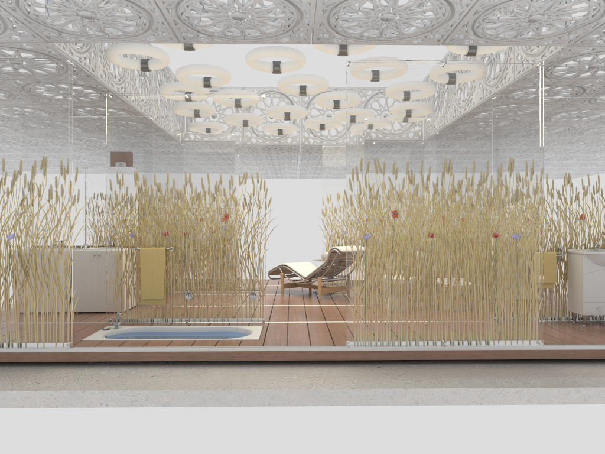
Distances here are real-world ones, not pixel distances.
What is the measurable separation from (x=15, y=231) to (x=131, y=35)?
6.68 ft

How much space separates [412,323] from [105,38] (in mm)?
3791

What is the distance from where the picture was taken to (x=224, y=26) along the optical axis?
4.45 meters

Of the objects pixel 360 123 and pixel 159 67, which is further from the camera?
pixel 159 67

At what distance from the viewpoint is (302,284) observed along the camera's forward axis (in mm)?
8620

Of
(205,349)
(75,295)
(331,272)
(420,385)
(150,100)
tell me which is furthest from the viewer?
(331,272)

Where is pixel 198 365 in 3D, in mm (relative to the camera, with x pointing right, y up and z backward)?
(-952, -1259, -4781)

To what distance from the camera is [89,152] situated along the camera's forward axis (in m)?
7.19

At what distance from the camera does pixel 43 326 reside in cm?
469

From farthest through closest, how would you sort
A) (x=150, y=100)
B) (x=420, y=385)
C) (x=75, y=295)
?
(x=75, y=295) → (x=150, y=100) → (x=420, y=385)

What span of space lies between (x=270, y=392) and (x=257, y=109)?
10.7 feet

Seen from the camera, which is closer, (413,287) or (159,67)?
(413,287)

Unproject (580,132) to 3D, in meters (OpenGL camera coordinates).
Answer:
(3.21, 1.10, -6.05)

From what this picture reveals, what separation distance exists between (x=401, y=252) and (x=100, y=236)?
4384mm

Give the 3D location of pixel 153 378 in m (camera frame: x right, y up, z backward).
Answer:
(-1.24, -1.26, -4.37)

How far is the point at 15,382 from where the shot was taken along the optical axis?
14.0 feet

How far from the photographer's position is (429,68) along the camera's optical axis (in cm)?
476

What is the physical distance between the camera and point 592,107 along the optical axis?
606cm

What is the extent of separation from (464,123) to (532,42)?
3.32 ft

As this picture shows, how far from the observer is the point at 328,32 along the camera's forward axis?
4.59 meters

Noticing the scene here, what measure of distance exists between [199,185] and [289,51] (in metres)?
1.82

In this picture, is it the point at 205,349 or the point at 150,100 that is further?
the point at 150,100

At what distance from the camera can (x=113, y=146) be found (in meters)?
5.95
